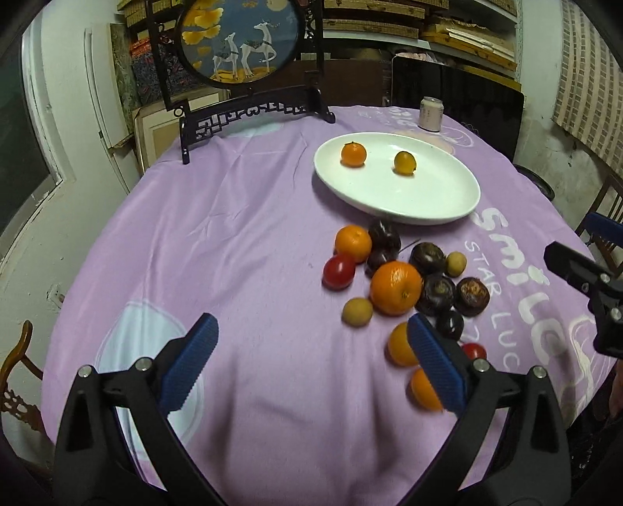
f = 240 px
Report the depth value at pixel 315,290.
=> Approximately 22.1 cm.
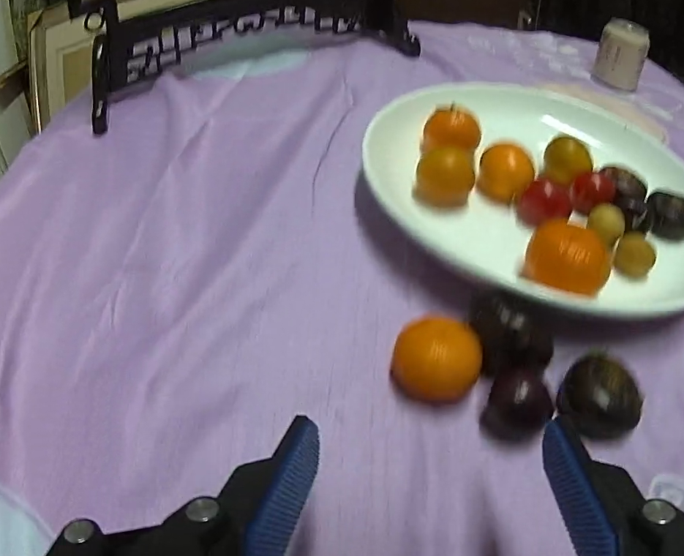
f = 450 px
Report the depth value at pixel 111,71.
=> Approximately 42.9 cm.
